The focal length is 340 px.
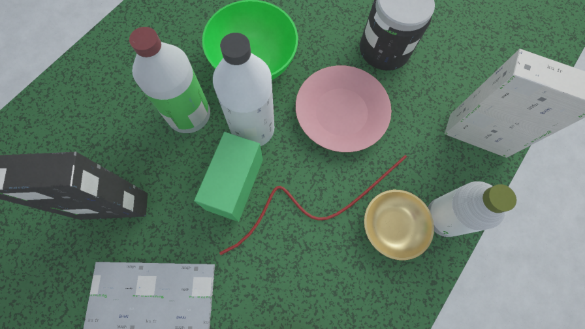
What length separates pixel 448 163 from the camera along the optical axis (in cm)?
52.7

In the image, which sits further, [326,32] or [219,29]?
[326,32]

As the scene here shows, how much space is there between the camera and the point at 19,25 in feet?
4.786

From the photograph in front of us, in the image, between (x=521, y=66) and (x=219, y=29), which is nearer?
(x=521, y=66)

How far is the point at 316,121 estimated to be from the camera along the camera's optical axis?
1.763 feet

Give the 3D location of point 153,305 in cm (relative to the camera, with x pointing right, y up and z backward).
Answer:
(-18.2, -18.6, -44.7)

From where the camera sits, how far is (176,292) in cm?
45.2

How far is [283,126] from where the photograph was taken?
53.9cm

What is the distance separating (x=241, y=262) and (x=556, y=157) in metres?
1.416

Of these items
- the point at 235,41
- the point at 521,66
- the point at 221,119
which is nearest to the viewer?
the point at 235,41

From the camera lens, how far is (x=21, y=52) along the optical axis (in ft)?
4.656

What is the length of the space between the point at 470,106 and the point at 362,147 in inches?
6.22

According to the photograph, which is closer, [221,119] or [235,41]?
[235,41]

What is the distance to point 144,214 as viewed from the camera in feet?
1.591

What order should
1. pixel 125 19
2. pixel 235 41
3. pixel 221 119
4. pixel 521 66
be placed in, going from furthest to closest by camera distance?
pixel 125 19 > pixel 221 119 > pixel 521 66 > pixel 235 41

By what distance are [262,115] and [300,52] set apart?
0.201m

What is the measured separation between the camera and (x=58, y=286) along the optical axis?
46.0 centimetres

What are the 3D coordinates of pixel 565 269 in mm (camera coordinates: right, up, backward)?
(972, -375, -1209)

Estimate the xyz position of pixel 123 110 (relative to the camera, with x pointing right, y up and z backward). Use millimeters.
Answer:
(-268, 86, -540)

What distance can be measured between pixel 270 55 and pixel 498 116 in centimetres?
35.5

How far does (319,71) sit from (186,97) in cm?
21.9

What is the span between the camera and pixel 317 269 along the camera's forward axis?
0.475 m

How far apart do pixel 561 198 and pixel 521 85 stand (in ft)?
3.926
